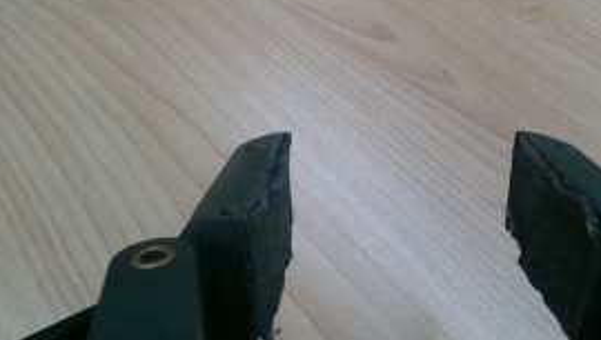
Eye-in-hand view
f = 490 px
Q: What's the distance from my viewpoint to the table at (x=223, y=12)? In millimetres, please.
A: Estimated at 246 mm.
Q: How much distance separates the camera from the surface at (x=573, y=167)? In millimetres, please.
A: About 77 mm from the camera.
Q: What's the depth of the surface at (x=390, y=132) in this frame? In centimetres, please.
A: 20.1 cm or so.
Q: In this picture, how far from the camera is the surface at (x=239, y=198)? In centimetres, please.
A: Looks like 7.8 cm.
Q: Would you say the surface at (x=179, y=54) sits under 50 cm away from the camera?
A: yes
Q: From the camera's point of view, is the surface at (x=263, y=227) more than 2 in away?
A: yes
